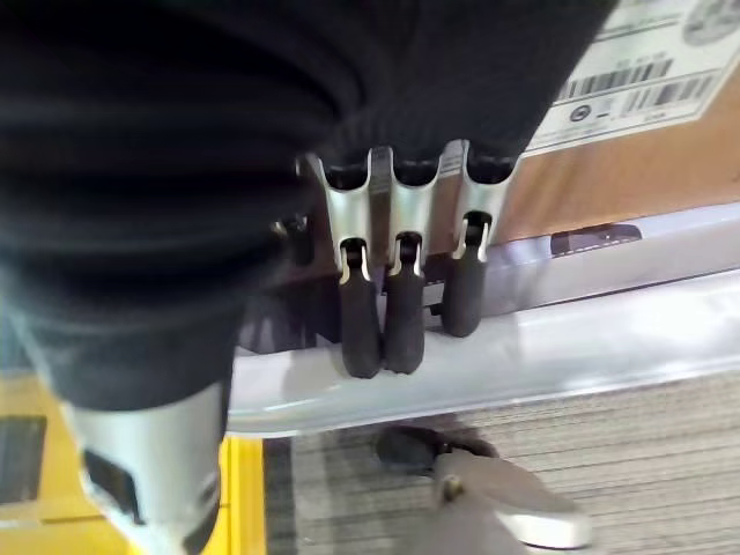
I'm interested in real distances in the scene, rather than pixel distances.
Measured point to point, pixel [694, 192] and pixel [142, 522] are 20.4 centimetres apart.
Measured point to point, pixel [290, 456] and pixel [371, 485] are 14.8 centimetres apart.
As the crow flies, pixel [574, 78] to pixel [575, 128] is 1.7 centimetres.
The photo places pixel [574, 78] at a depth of 11.3 centimetres.
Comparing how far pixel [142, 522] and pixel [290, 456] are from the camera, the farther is pixel [290, 456].
